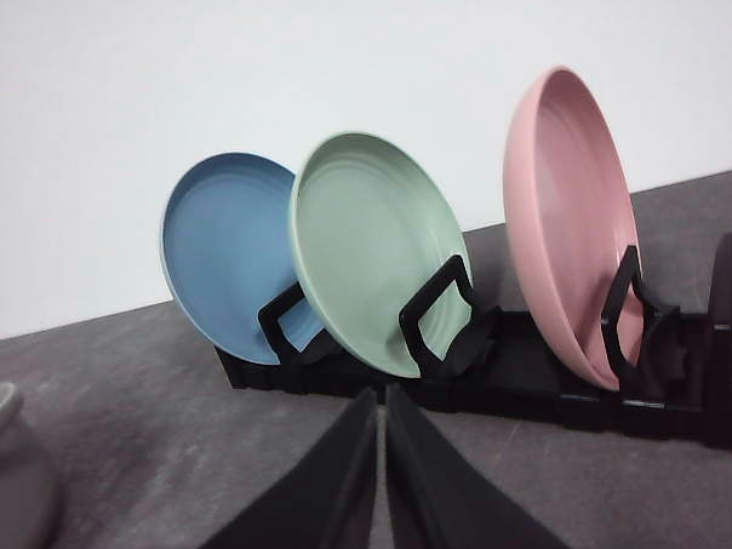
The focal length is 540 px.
Based on this photo, what's the distance between the pink plate @ x=575, y=217 and the blue plate @ x=229, y=245? Tell me briefly. Straight line: 11.8 inches.
Give the depth of the green plate @ x=369, y=258 relative to the camera. Tell me briefly. Estimated at 17.4 inches.
The rack @ x=526, y=373 — depth? Answer in a sentence. The rack @ x=526, y=373 sits about 15.8 inches away.
How far do you reckon the surface at x=75, y=430 is from the surface at x=509, y=9? Tell me briefly. About 25.3 inches.
Distance of the pink plate @ x=575, y=217 from the lens? Tell me briefly. 15.4 inches or so.
